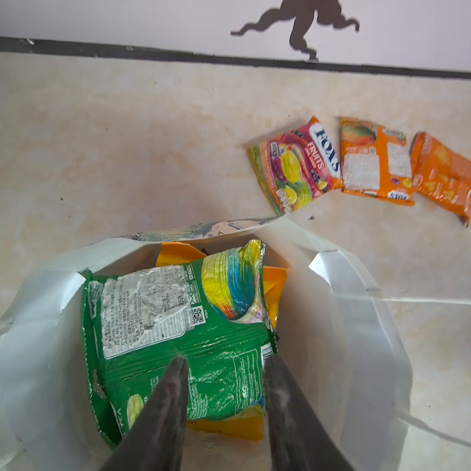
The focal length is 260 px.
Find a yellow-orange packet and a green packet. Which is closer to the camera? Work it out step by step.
Yellow-orange packet: pixel (375, 169), depth: about 46.0 cm
Green packet: pixel (190, 309), depth: about 19.1 cm
Compare the depths: 19.1 < 46.0
Closer to the camera: green packet
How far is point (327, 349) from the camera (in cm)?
22.5
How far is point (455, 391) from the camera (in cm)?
41.8
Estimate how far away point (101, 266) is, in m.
0.194
